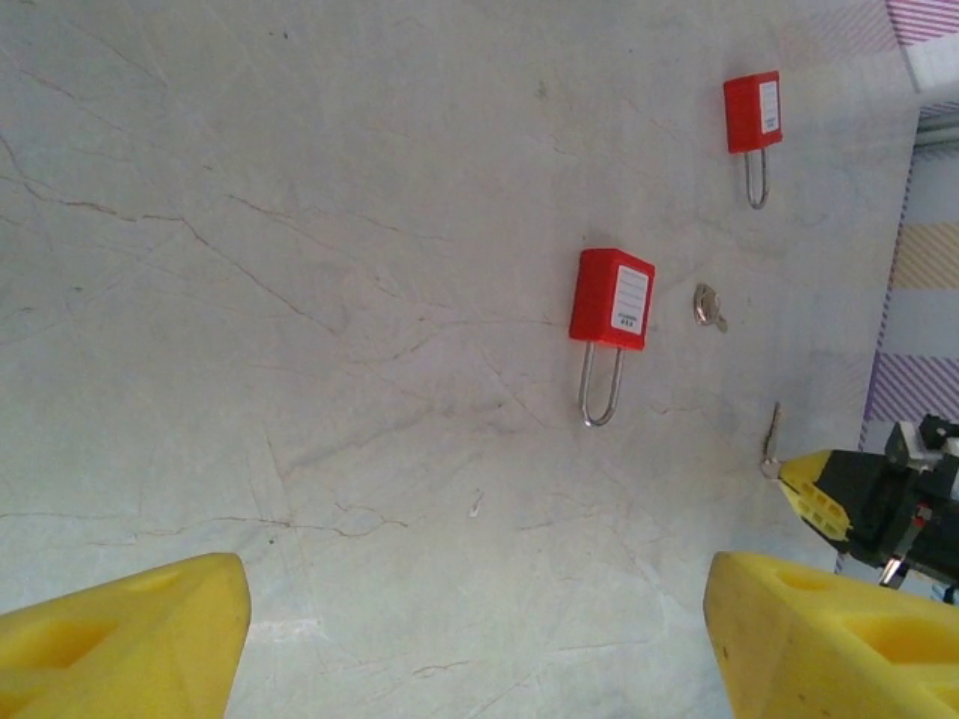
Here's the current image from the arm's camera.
**Question:** the red padlock near (615, 283) less than 30 centimetres from the end effector fingertips
a. No b. Yes
**Answer:** b. Yes

**Question:** What's the spacing between the jaw tips and the thin metal key?
a. 120.7 centimetres b. 63.5 centimetres c. 33.4 centimetres
**Answer:** c. 33.4 centimetres

